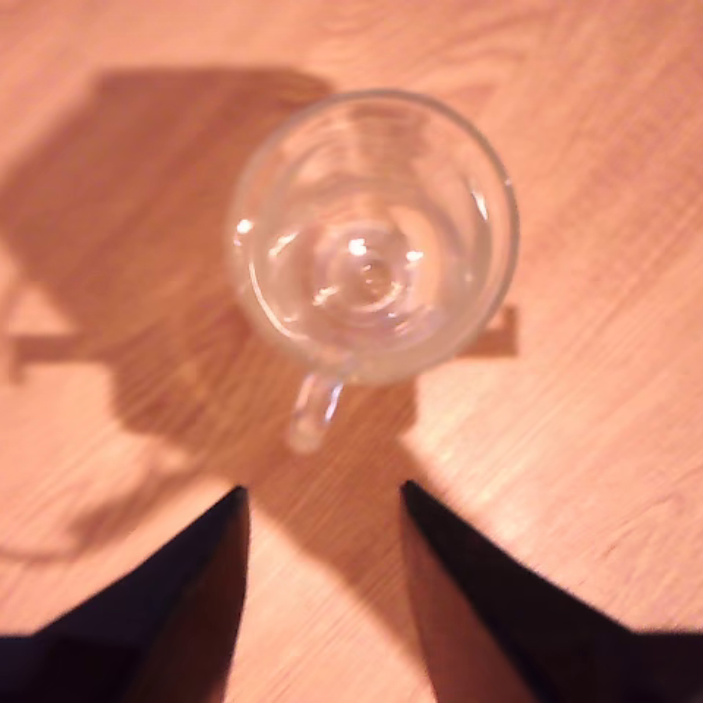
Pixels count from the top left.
Estimate the distance between the camera and the cup. (Unit: centimeters)
Answer:
Approx. 25.4cm.
how wide would u say the cup is
(Unit: centimeters)
Answer:
Approx. 11.2cm.
